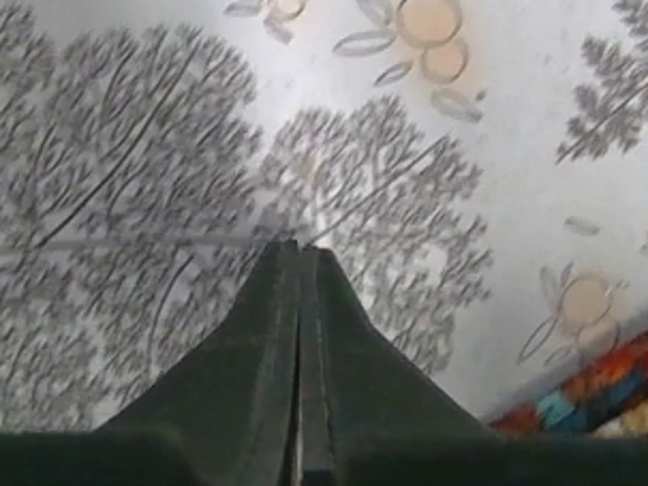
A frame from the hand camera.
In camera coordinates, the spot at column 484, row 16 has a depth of 154 mm.
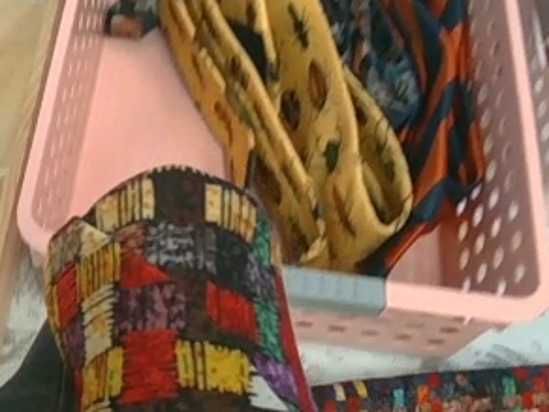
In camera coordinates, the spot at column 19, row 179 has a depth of 350 mm.
